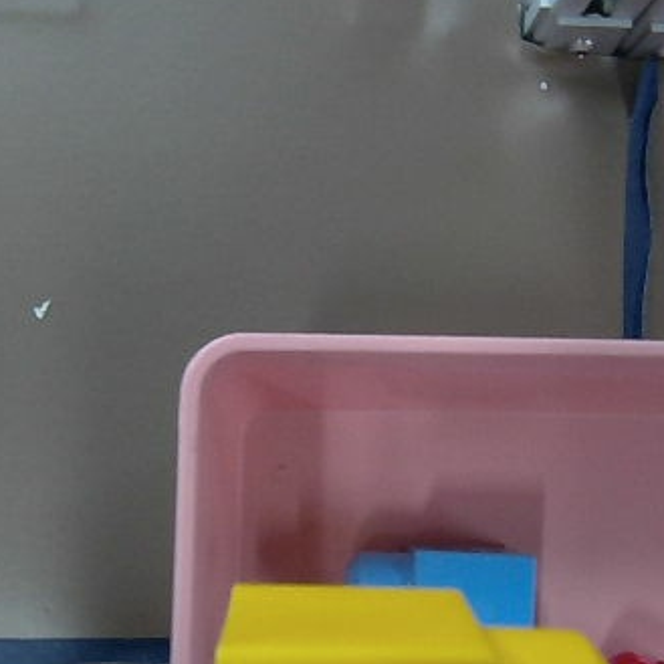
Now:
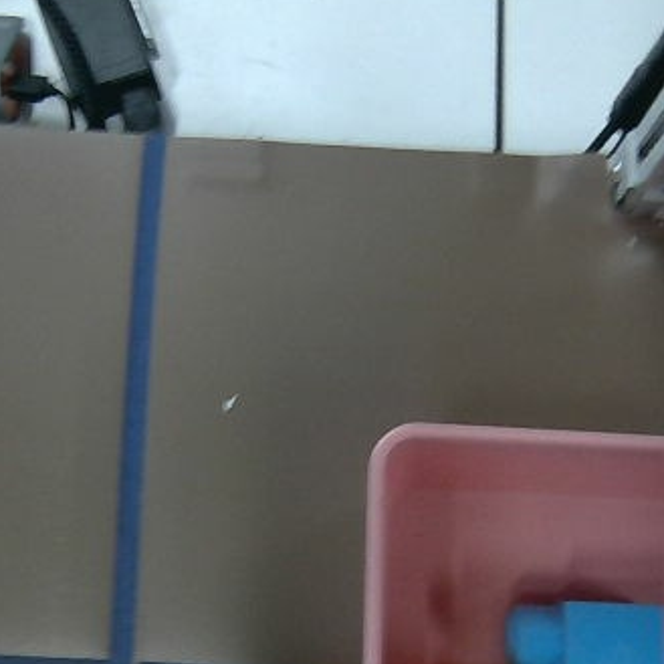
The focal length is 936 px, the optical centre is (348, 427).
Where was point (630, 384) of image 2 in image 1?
[536, 269]
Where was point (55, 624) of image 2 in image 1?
out of view
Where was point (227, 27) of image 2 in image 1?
out of view
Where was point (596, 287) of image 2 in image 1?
[494, 146]
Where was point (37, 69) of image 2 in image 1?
out of view
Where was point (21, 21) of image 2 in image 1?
out of view
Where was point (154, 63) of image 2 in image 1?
out of view
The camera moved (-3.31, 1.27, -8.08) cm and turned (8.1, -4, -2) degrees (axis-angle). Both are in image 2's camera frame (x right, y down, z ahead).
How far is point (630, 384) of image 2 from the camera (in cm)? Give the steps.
Same point in image 1: (536, 269)
Lens distortion: small
With the camera's turn undone = (536, 269) rotated by (-8.1, 4, 2) degrees = (605, 409)
Shift in x = 605 - 630 = -25 px
Pixels from centre = 605 - 348 = 257 px
Depth = (focal length * move right - pixels from centre * move ahead) / shift = (936 * (-3.31) - 257 * (-8.08)) / (-25) = (-3098.16 - (-2076.56)) / (-25) = -1021.6 / (-25) = 40.9 cm
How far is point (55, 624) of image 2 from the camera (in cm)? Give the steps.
Same point in image 1: out of view, so can't triangulate
Depth ≈ 39.0 cm
